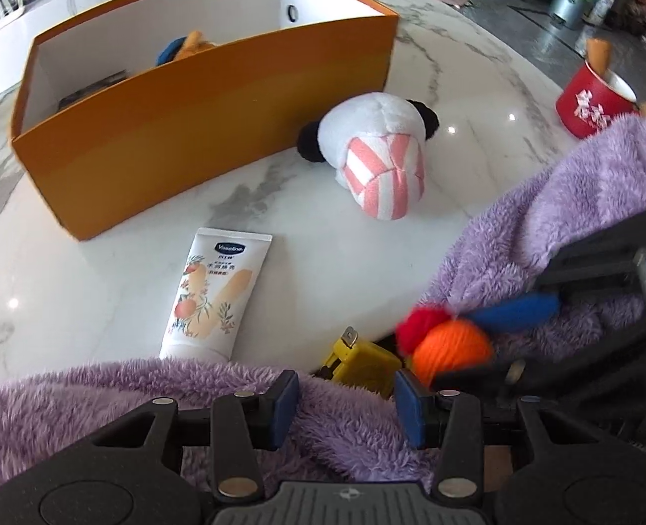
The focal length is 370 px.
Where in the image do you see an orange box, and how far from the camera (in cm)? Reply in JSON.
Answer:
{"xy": [197, 120], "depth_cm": 23.7}

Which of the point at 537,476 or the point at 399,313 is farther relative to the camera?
the point at 399,313

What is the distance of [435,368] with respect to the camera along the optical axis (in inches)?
6.46

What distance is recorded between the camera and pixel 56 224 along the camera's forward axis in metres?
0.266

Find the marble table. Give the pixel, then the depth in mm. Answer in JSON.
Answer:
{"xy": [71, 275], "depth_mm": 243}

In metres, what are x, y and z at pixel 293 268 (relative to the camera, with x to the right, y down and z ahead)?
(-0.020, 0.004, 0.257)

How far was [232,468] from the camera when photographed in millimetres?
64

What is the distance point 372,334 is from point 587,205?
0.539 ft

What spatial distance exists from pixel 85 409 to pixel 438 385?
0.158m

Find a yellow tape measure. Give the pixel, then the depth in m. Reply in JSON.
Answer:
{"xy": [360, 363], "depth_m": 0.214}

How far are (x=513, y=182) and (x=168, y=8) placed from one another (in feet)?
1.333

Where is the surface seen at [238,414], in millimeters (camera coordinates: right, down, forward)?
(-22, 38, 88)

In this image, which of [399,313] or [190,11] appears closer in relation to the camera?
[399,313]

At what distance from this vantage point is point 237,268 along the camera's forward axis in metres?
0.238

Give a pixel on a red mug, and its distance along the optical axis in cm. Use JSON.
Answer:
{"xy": [592, 101], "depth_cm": 32.6}

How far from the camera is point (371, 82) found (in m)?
0.295

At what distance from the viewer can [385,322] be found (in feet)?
0.790

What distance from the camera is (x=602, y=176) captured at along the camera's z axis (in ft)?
0.609

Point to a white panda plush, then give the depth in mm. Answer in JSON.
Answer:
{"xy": [376, 160], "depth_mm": 230}

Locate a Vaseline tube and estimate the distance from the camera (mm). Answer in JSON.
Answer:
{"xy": [211, 294], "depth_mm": 219}

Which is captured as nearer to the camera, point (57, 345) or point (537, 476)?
point (537, 476)

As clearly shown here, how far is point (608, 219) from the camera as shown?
0.172 meters

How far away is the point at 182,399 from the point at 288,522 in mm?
126
